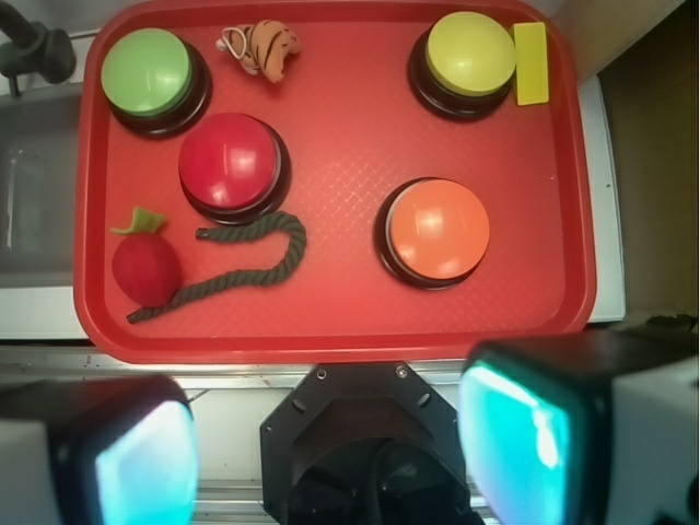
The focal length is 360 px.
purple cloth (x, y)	Purple cloth not visible.
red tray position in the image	x=340, y=316
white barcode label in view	False.
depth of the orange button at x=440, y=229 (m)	0.25
